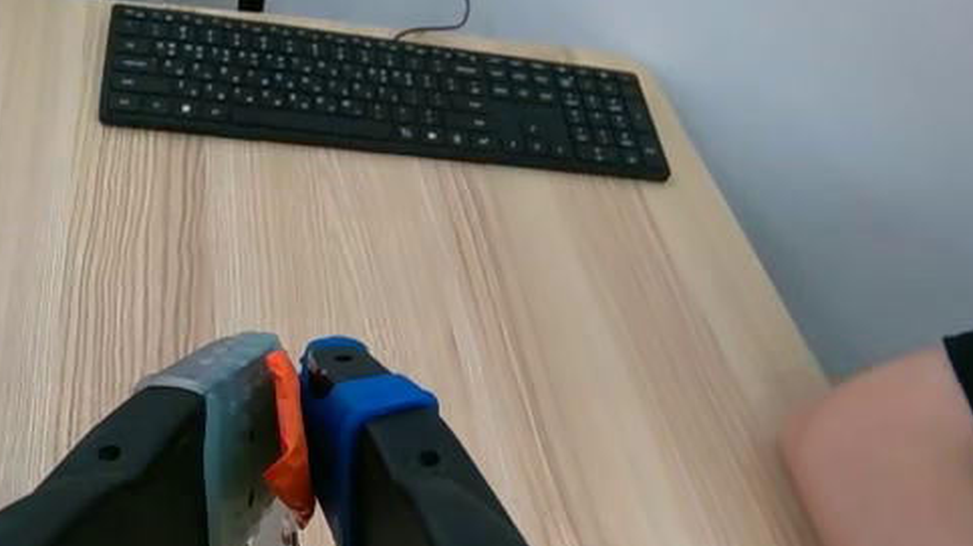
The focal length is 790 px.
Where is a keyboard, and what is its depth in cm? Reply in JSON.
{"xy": [184, 73], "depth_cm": 53.5}
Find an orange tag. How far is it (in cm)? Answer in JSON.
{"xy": [287, 476], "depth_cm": 11.5}
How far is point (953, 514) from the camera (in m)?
0.374
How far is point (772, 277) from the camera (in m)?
0.742
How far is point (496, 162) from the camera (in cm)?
56.6
